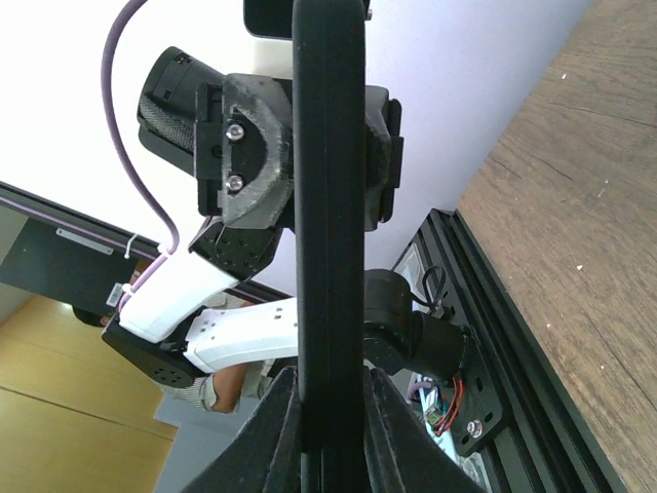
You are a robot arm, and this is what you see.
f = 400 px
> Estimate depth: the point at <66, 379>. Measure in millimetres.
around 3132 mm
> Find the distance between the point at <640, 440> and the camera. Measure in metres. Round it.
around 0.24 m
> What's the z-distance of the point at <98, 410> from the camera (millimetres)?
around 3073 mm
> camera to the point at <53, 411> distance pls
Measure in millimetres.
around 2981 mm
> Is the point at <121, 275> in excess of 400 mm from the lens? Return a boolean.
true
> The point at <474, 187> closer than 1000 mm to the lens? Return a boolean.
true
